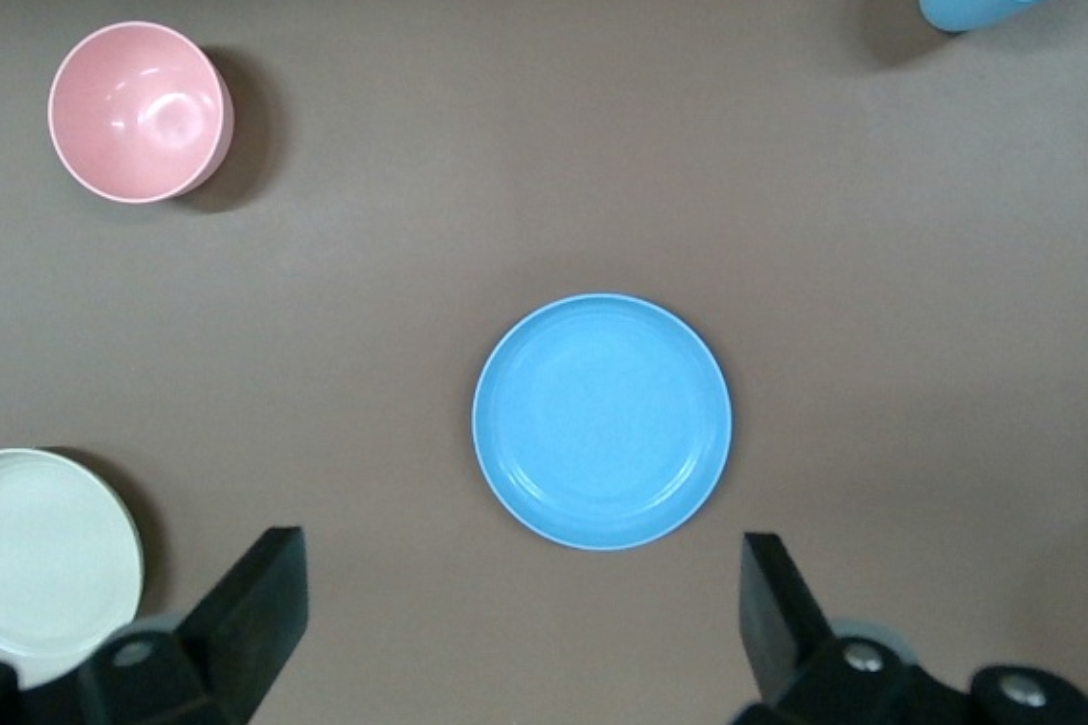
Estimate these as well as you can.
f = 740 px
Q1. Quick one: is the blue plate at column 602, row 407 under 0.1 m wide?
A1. no

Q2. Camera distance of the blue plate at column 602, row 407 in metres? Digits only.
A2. 0.585

